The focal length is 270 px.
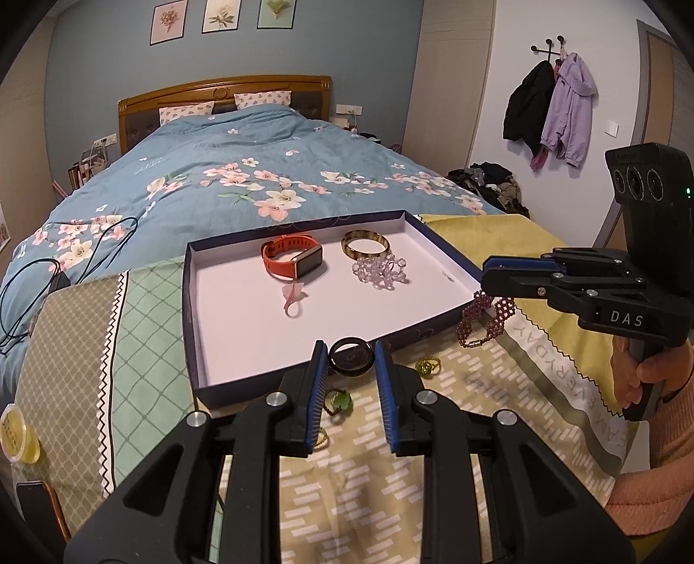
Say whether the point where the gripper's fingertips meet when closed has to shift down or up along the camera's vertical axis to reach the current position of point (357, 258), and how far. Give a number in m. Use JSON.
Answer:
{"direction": "up", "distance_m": 0.059}

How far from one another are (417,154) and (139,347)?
2656mm

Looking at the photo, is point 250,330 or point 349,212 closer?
point 250,330

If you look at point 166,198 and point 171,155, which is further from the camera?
point 171,155

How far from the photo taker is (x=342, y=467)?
0.458ft

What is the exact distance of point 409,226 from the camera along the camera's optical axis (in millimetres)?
374

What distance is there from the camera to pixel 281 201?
0.566 metres

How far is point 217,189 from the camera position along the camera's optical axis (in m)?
0.535

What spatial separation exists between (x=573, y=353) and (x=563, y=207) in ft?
4.972

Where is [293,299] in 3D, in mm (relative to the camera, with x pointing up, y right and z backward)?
(-19, -54, -252)

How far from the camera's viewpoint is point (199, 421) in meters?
0.063

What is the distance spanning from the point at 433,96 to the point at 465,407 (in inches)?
100.50

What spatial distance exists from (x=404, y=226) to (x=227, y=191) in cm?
40.6

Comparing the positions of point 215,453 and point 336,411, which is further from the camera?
point 336,411

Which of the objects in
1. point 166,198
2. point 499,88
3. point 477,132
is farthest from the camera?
point 477,132

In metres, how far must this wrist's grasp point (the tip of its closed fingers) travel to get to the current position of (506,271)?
0.101

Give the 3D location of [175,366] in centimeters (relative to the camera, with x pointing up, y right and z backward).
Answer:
(-7.1, -14.1, -17.5)

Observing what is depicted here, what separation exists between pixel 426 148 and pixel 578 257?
8.080 feet

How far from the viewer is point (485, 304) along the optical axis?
6.56 inches

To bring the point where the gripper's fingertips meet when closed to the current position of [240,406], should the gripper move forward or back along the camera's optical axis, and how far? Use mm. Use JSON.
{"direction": "forward", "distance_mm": 31}

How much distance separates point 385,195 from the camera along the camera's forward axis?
715 millimetres

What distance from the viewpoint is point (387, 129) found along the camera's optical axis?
2.353 meters

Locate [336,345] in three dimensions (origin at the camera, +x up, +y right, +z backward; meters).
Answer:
(-0.032, -0.007, -0.128)

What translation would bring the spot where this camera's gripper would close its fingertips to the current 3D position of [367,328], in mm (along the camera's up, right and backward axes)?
(-9, 16, -105)

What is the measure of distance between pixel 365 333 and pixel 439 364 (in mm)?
70

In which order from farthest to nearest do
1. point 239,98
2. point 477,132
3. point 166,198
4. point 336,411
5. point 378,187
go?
point 477,132
point 239,98
point 378,187
point 166,198
point 336,411

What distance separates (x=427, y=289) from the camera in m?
0.289
